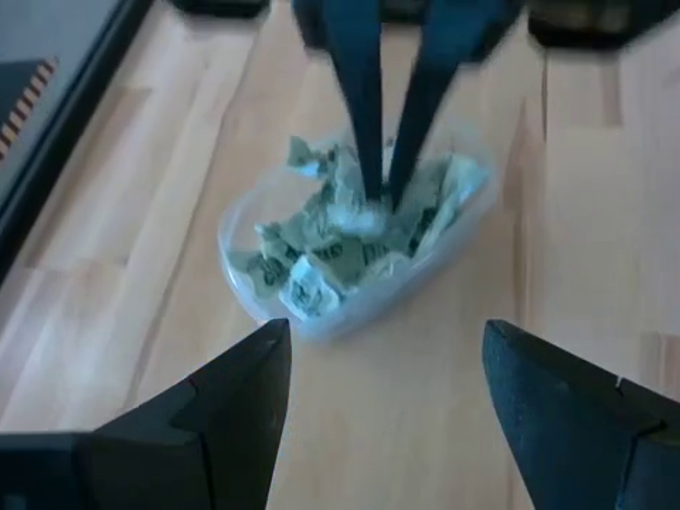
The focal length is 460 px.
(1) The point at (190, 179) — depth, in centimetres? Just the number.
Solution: 33.2
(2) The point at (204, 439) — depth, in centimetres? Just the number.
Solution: 5.8
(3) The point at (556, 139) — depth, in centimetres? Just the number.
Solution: 27.8
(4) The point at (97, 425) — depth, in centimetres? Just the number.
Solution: 26.4
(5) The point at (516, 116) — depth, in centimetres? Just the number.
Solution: 29.2
